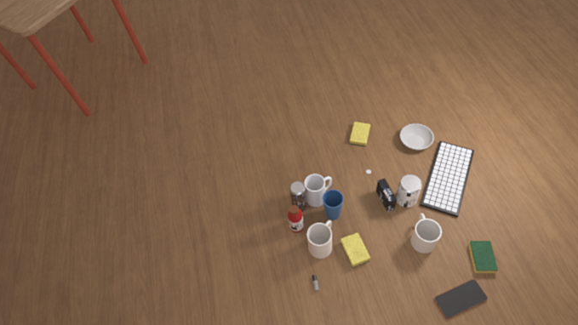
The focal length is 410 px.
Q: Depth reading at the can located at (x=298, y=195) in feet?
A: 4.4
Q: Q: distance between the can located at (x=298, y=195) and the mug located at (x=320, y=237) in feet?
A: 0.6
Q: The keyboard located at (x=448, y=179): less than 6 ft from camera? Answer yes or no.
A: Yes
Q: Give me the range from the camera to the sponge located at (x=359, y=133). Use feet.
A: 5.3
